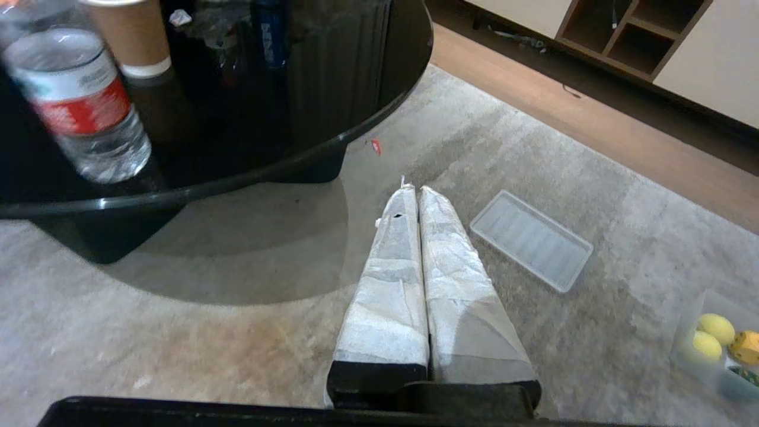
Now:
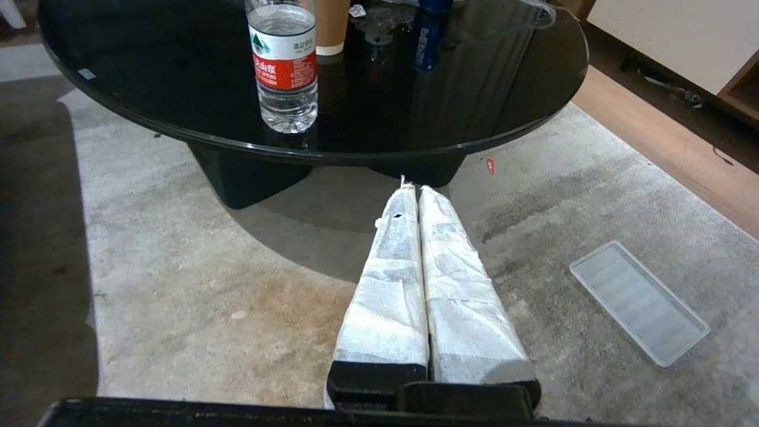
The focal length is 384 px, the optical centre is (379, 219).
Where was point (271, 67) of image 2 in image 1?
[64, 109]
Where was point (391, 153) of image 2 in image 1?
[246, 173]
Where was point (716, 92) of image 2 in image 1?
[553, 36]
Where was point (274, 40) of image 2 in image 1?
[53, 77]
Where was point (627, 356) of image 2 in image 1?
[535, 292]
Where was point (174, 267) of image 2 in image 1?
[44, 354]
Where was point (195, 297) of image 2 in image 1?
[83, 379]
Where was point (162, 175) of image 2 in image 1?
[1, 250]
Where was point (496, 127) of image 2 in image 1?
[355, 118]
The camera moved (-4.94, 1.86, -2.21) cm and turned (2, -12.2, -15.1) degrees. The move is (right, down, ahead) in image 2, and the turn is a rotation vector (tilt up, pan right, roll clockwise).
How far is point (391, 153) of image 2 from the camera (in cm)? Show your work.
Match in image 1: (246, 173)
Lens distortion: small
Without the rotation = (246, 173) rotated by (-2, 12.2, 15.1) degrees = (346, 167)
Shift in x = 346 − 391 = -45 px
Pixels from centre = 346 − 379 = -33 px
Depth = (focal length × move right − pixels from centre × move ahead) / shift = (384 × (-4.94) − (-33) × (-2.21)) / (-45) = (-1896.96 − 72.93) / (-45) = -1969.89 / (-45) = 43.8 cm
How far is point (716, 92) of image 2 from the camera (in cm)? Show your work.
Match in image 1: (553, 36)
Lens distortion: small
Without the rotation = (553, 36) rotated by (-2, 12.2, 15.1) degrees = (708, 96)
Shift in x = 708 − 716 = -8 px, too small to triangulate
Depth by eye ≈ 131.4 cm
